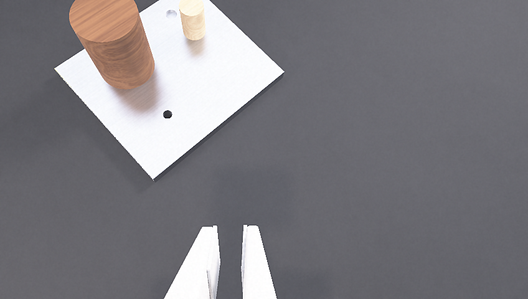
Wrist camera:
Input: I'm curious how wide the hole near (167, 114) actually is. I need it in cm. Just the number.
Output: 0.8
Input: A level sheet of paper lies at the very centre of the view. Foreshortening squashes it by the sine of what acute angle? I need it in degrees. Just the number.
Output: 70
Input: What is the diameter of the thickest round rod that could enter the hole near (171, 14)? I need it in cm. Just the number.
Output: 1.0
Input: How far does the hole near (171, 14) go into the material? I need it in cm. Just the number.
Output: 0.3
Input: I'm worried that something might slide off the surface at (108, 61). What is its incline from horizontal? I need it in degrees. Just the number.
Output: 90
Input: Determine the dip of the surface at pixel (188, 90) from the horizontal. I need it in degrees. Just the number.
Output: 0
